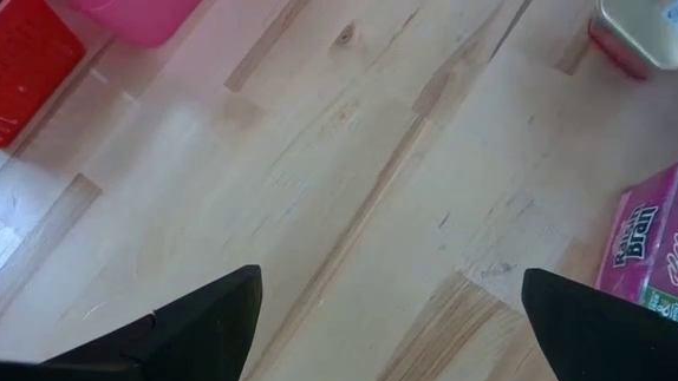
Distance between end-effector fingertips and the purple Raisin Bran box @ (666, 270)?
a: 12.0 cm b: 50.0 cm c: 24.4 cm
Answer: a
